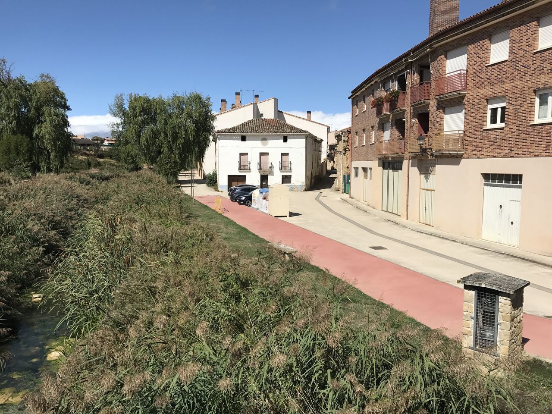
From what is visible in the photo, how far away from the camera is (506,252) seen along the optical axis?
13.0 meters

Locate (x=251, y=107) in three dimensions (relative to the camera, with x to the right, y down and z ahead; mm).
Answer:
(-2833, -11404, 45344)

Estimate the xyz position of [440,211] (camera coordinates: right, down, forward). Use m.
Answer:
(7.12, 0.22, 17.23)

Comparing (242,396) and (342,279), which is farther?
(342,279)

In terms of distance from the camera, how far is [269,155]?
125 ft

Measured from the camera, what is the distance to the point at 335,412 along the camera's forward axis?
9.37ft

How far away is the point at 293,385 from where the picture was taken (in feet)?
11.7

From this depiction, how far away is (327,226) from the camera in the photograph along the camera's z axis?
18.6 m

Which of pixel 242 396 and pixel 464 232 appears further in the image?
pixel 464 232

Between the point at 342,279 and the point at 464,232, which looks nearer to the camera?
the point at 342,279

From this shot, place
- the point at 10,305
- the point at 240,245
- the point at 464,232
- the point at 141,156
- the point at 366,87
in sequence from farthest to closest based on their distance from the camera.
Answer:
the point at 141,156, the point at 366,87, the point at 464,232, the point at 240,245, the point at 10,305

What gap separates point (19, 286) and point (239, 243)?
6.39 metres

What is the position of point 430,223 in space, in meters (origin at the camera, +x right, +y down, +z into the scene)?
(7.15, 0.77, 18.42)

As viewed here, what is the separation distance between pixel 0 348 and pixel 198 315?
4.57 metres

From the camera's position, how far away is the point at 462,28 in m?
15.7

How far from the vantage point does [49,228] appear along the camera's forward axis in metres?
11.9

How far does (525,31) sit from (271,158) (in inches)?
1039

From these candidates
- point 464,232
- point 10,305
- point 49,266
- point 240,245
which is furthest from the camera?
point 464,232

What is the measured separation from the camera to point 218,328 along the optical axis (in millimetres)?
5023

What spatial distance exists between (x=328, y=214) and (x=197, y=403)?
1962cm

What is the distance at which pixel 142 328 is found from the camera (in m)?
4.59

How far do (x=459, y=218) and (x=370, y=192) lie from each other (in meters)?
10.3

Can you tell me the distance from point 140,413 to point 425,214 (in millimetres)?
17397
